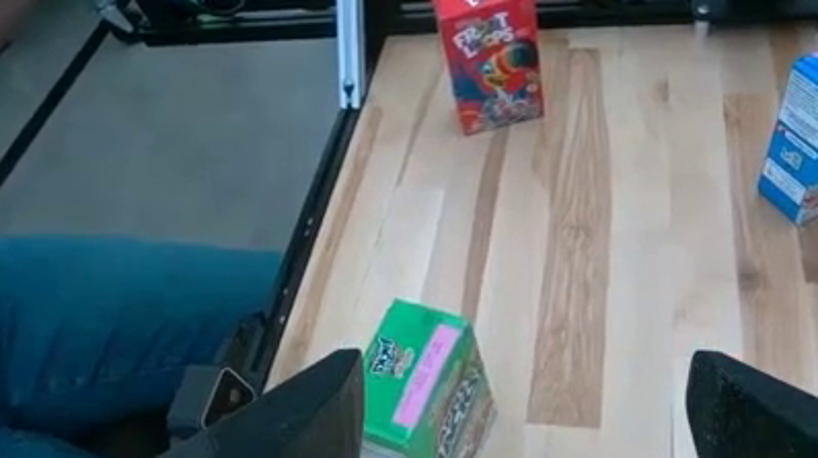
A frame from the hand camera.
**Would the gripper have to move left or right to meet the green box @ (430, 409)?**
Left.

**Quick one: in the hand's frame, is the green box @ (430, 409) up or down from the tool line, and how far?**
Down 12cm.

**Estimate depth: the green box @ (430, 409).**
32cm.

